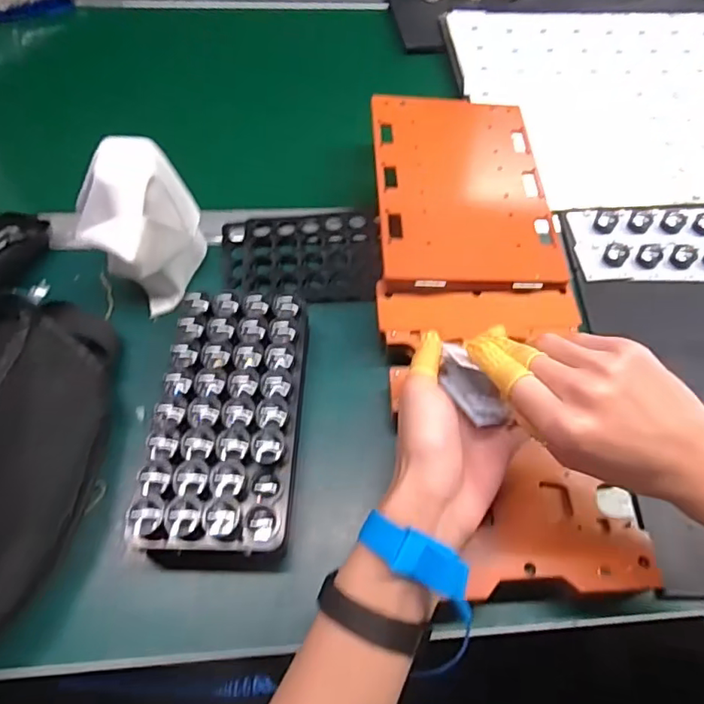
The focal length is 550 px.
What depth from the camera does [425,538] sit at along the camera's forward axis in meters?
0.297

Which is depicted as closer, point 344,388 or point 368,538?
point 368,538

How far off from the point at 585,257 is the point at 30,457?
491mm

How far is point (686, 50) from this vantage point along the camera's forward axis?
0.699m

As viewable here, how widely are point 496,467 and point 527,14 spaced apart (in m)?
0.679

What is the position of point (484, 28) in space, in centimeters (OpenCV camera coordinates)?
(17.8, -43.1, 70.8)

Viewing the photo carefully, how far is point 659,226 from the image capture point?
536 millimetres

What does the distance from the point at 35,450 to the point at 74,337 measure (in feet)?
0.317

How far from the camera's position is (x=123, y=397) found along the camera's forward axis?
1.464 ft

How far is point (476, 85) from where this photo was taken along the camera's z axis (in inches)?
25.83

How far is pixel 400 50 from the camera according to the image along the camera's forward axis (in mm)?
743

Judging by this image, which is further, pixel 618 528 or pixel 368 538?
pixel 618 528

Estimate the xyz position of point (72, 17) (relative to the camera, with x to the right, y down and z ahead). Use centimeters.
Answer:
(-39.0, -46.9, 77.4)

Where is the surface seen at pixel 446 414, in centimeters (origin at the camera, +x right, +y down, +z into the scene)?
(5.6, 3.6, 32.3)

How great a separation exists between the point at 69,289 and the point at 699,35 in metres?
0.849

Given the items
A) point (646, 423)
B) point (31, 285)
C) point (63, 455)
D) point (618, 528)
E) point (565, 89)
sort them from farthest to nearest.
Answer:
point (565, 89), point (31, 285), point (63, 455), point (618, 528), point (646, 423)

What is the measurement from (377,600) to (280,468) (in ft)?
0.392

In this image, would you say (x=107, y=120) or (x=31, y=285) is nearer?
(x=31, y=285)

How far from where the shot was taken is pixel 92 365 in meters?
0.449

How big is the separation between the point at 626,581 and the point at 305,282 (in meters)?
0.339

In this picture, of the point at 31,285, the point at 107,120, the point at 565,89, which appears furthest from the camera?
the point at 107,120

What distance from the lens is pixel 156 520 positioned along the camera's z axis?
1.180ft

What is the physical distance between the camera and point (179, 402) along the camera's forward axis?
1.302 ft
